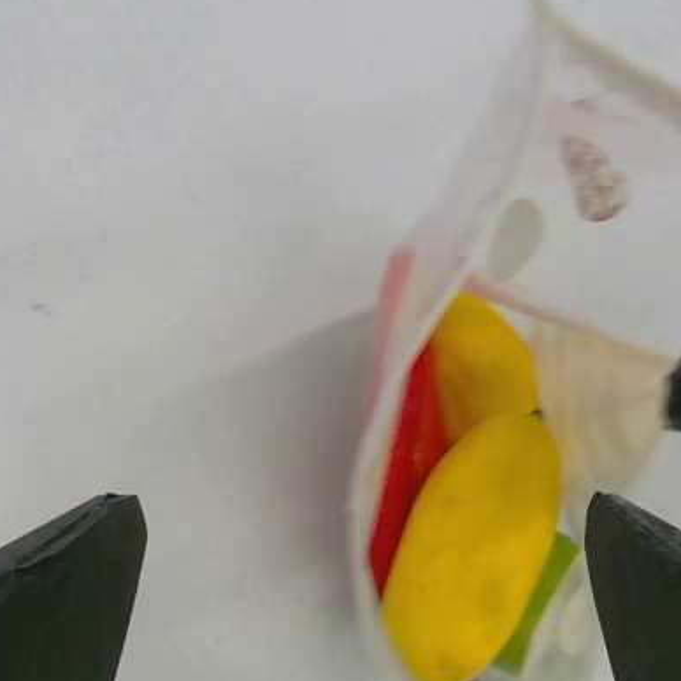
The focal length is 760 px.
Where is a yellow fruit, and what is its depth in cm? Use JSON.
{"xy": [481, 523], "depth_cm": 31.8}
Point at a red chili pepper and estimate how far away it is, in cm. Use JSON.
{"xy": [418, 444], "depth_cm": 36.0}
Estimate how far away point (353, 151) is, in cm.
46.2
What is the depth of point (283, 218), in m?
0.443
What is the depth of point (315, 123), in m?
0.463
